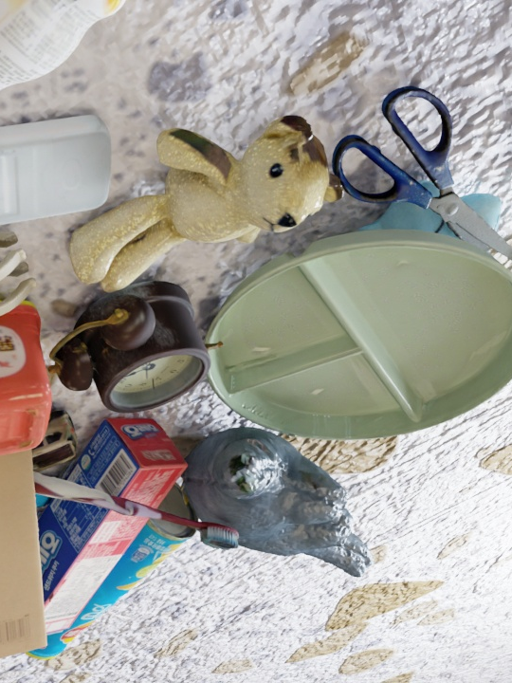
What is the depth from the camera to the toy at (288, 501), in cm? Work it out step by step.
Edges: (193, 448), (370, 564)
True size across the line of sight ≈ 17.4 cm
Apparent size = sqrt((370 - 193)^2 + (564 - 448)^2) = 212 px
Focal length ≈ 870 px
Depth = focal length * true size / apparent size = 870 * 17.4 / 212 = 71.4 cm
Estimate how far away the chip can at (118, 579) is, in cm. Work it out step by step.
Edges: (185, 496), (41, 660)
True size across the line of sight ≈ 19.6 cm
Apparent size = sqrt((185 - 41)^2 + (660 - 496)^2) = 218 px
Depth = focal length * true size / apparent size = 870 * 19.6 / 218 = 78.2 cm
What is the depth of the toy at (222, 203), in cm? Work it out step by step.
Edges: (69, 239), (324, 149)
True size across the line of sight ≈ 15.2 cm
Apparent size = sqrt((324 - 69)^2 + (239 - 149)^2) = 270 px
Depth = focal length * true size / apparent size = 870 * 15.2 / 270 = 49.0 cm
